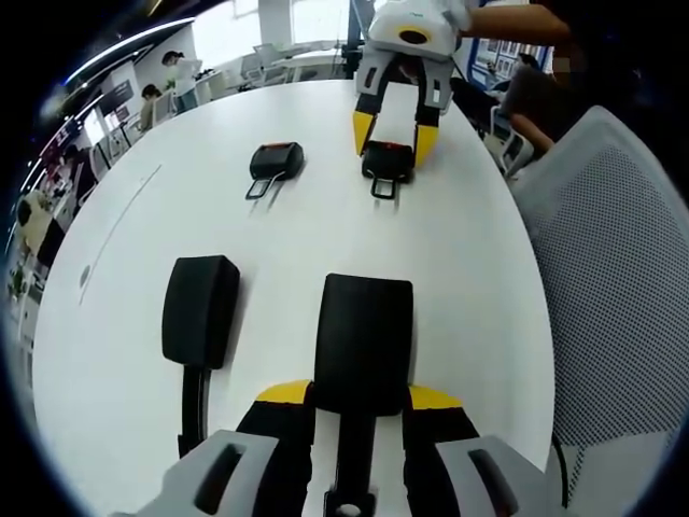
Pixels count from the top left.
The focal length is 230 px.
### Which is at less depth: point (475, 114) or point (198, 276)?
Point (198, 276).

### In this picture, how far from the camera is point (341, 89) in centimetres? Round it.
38 cm.

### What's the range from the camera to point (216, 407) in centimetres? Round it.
11 cm.

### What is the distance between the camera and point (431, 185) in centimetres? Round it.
21 cm.

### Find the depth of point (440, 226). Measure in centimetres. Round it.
18 cm.

